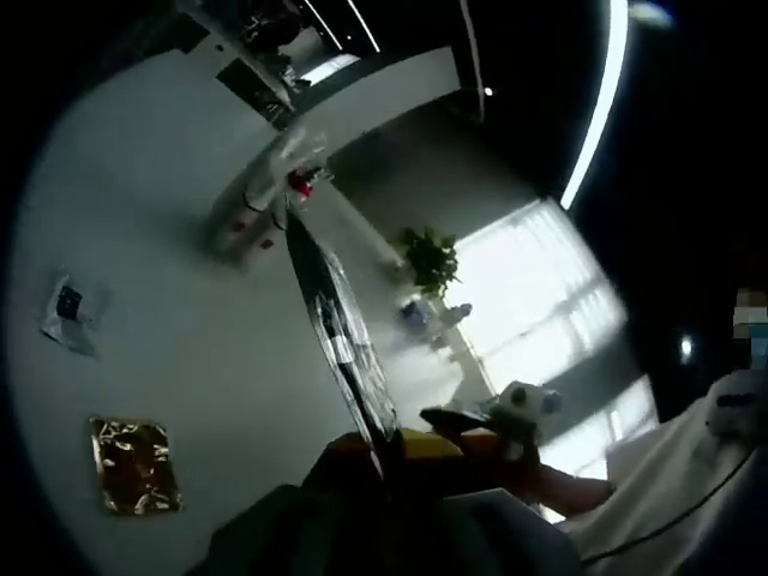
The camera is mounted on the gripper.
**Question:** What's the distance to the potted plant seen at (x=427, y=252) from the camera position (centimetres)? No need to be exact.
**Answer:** Looks like 118 cm.

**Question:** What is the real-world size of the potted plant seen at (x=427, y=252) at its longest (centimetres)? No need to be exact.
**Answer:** 35 cm or so.

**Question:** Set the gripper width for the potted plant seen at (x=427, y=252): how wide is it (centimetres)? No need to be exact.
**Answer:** It's about 24 cm across.

